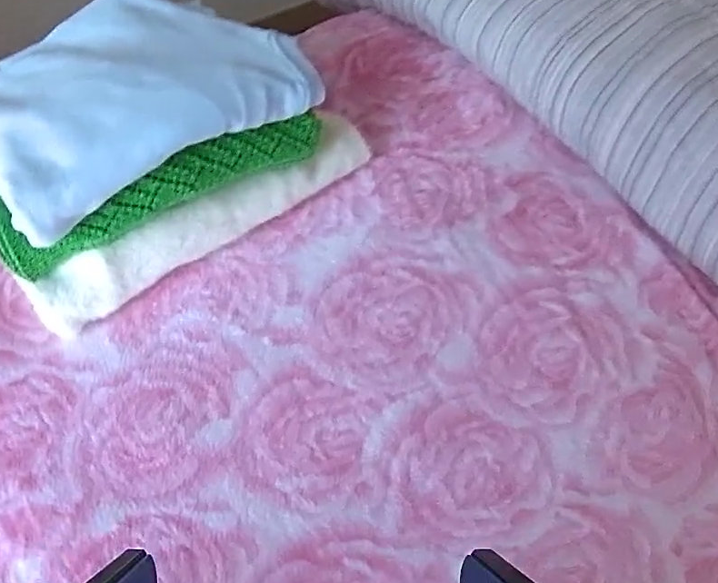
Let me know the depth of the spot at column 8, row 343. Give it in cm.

roughly 50.0 centimetres

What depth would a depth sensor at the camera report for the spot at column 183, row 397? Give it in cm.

roughly 47.2 centimetres

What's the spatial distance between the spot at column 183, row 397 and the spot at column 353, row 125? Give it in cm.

roughly 32.0 centimetres

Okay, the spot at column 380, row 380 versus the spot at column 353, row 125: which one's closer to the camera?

the spot at column 380, row 380

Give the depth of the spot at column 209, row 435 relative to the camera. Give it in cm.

roughly 45.2 centimetres

